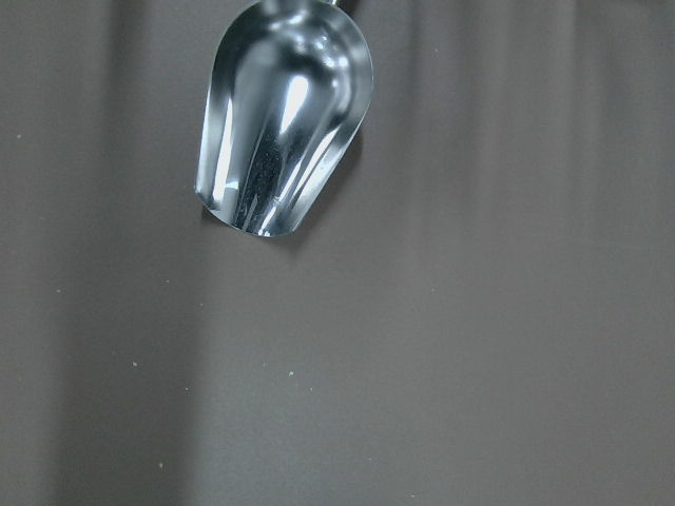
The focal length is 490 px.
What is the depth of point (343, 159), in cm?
34.0
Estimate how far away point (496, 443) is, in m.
0.340
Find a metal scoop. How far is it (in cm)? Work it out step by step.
Position in the image: (291, 86)
Edge pixels: (206, 99), (355, 130)
Apparent size = √((355 − 206)² + (130 − 99)²) = 152 px
Physical size ≈ 9.5 cm
Distance = focal length × physical size / apparent size = 490 × 9.5 / 152 = 30.6 cm
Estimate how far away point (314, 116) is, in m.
0.315
